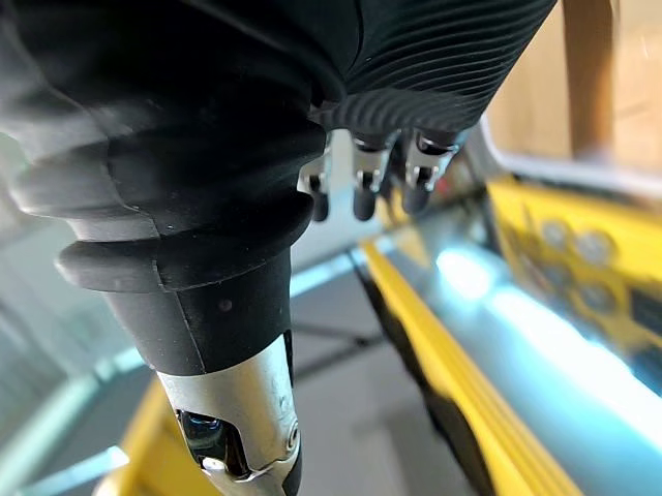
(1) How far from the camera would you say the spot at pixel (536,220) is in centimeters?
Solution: 84.0
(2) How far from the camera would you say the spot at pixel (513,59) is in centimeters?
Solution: 7.6
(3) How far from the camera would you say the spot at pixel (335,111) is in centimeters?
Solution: 8.4
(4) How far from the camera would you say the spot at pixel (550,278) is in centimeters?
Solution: 86.1
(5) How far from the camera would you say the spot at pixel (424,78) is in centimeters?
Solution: 8.0
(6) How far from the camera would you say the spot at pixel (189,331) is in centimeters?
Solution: 6.6
